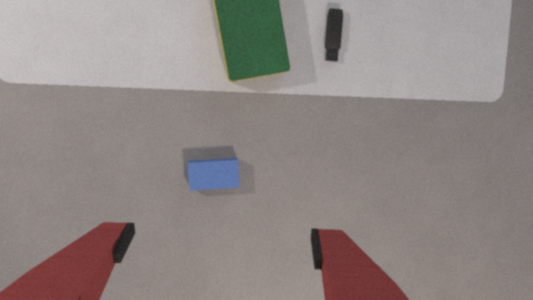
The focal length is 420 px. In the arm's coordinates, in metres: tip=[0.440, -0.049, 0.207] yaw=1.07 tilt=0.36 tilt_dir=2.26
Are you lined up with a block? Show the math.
Block: at (213, 173)
Spot straight below the gripper: (212, 145)
Gap right in the image ~ 0.002 m
Gap up in the image ~ -0.026 m
Image right, in the arm's axes = (cos(yaw), sin(yaw)) = (cos(1.07), sin(1.07)) = (0.480, 0.877)
Image up, in the arm's axes = (-sin(yaw), cos(yaw)) = (-0.877, 0.480)
Move = gap right * image right + gap up * image up = 0.002 * (0.480, 0.877) + (-0.026) * (-0.877, 0.480) = (0.024, -0.011) m
Goal = tip + move = (0.440, -0.049) + (0.024, -0.011) = (0.464, -0.060) m
Distance to move = sqrt(0.024**2 + (-0.011)**2) = 0.026 m
Lined up (within 0.02 m)? 0.026 >= 0.02, so no
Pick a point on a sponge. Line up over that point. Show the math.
Sponge: at (251, 38)
Spot straight below the gripper: (212, 145)
Gap right in the image ~ 0.033 m
Gap up in the image ~ 0.101 m
Image right, in the arm's axes = (cos(yaw), sin(yaw)) = (cos(1.07), sin(1.07)) = (0.480, 0.877)
Image up, in the arm's axes = (-sin(yaw), cos(yaw)) = (-0.877, 0.480)
Move = gap right * image right + gap up * image up = 0.033 * (0.480, 0.877) + 0.101 * (-0.877, 0.480) = (-0.073, 0.077) m
Goal = tip + move = (0.440, -0.049) + (-0.073, 0.077) = (0.367, 0.028) m
Distance to move = sqrt((-0.073)**2 + 0.077**2) = 0.106 m
Already lined up (within 0.02 m)? 0.106 >= 0.02, so no
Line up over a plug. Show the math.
Plug: at (333, 33)
Spot straight below the gripper: (212, 145)
Gap right in the image ~ 0.116 m
Gap up in the image ~ 0.113 m
Image right, in the arm's axes = (cos(yaw), sin(yaw)) = (cos(1.07), sin(1.07)) = (0.480, 0.877)
Image up, in the arm's axes = (-sin(yaw), cos(yaw)) = (-0.877, 0.480)
Move = gap right * image right + gap up * image up = 0.116 * (0.480, 0.877) + 0.113 * (-0.877, 0.480) = (-0.043, 0.156) m
Goal = tip + move = (0.440, -0.049) + (-0.043, 0.156) = (0.397, 0.107) m
Distance to move = sqrt((-0.043)**2 + 0.156**2) = 0.162 m
Already lined up (within 0.02 m)? 0.162 >= 0.02, so no
